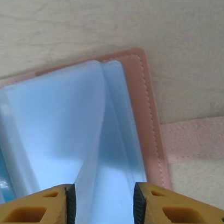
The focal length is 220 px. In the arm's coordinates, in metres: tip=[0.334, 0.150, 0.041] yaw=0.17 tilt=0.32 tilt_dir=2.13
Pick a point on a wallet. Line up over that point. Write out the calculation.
Wallet: pixel (155, 127)
Going straight down, the gripper lands at: (111, 167)
Offset right in the image ≈ 0.022 m
Offset up in the image ≈ 0.024 m
Image right, in the arm's axes = (cos(yaw), sin(yaw)) = (cos(0.17), sin(0.17)) = (0.986, 0.169)
Image up, in the arm's axes = (-sin(yaw), cos(yaw)) = (-0.169, 0.986)
Move = offset right * image right + offset up * image up = 0.022 * (0.986, 0.169) + 0.024 * (-0.169, 0.986) = (0.018, 0.027) m
Target = tip + move = (0.334, 0.150) + (0.018, 0.027) = (0.352, 0.177) m
Distance to move = sqrt(0.018^2 + 0.027^2) = 0.032 m
Lined up to begin with (within 0.02 m)? 0.032 >= 0.02, so no
